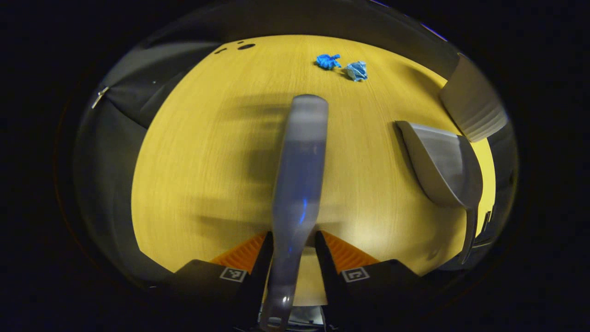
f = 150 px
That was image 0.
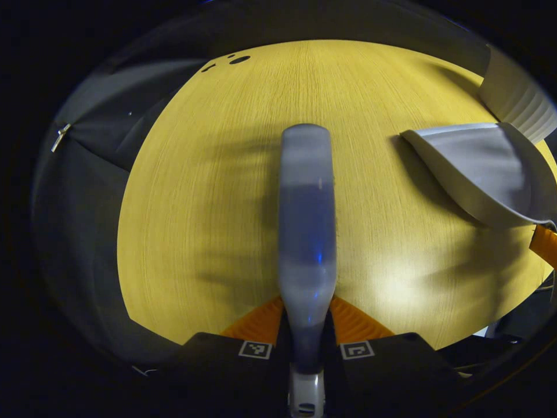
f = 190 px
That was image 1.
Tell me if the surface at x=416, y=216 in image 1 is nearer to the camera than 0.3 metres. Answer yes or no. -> Yes.
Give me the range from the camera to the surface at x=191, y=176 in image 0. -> About 0.159 metres.
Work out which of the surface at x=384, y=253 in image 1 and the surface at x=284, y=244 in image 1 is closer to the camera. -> The surface at x=284, y=244 in image 1 sits closer.
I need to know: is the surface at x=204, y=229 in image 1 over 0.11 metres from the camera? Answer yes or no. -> Yes.
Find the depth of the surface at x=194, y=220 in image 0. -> Depth: 0.143 metres.
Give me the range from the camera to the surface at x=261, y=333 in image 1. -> I'd estimate 0.081 metres.
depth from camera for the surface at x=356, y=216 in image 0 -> I'd estimate 0.146 metres.
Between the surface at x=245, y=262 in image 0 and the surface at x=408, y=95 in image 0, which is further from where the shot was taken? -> I'd go with the surface at x=408, y=95 in image 0.
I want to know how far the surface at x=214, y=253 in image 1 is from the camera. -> 0.168 metres, roughly.
